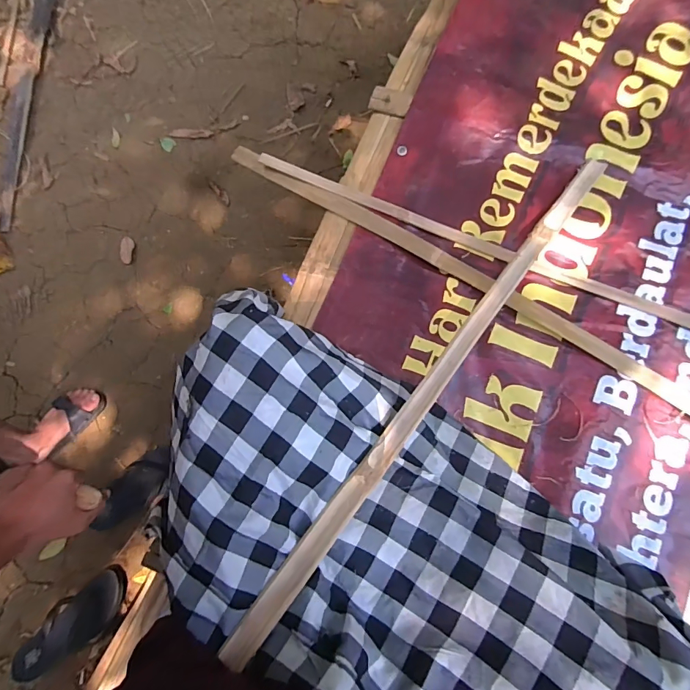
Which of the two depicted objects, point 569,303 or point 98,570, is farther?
point 98,570

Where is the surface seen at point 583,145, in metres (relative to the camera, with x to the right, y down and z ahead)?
(0.413, -0.345, 0.735)

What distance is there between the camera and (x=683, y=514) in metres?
0.600

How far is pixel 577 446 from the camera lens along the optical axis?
2.013 ft

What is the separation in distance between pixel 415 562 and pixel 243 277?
90.7 cm

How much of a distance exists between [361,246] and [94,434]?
2.888 feet

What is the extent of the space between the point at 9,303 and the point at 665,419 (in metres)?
1.572

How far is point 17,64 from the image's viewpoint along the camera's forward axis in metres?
1.343

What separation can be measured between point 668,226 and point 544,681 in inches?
27.49

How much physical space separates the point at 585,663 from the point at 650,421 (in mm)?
362

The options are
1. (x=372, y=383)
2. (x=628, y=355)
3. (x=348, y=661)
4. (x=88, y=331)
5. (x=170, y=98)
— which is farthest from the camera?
(x=170, y=98)

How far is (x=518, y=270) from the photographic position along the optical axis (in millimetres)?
631

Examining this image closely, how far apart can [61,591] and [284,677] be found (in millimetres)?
930

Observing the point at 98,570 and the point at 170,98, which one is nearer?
the point at 98,570

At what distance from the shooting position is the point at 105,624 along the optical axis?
977mm

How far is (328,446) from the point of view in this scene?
0.497 m

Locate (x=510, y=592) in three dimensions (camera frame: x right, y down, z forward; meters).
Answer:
(0.186, 0.278, 0.464)

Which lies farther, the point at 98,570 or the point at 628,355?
the point at 98,570

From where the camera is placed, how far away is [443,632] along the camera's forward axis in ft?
1.548

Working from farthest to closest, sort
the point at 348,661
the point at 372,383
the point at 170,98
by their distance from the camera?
1. the point at 170,98
2. the point at 372,383
3. the point at 348,661

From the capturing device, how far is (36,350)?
1.167 m

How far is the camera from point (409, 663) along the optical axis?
1.513 ft

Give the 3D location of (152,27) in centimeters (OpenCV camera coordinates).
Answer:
(-63.3, -104.4, 138.9)
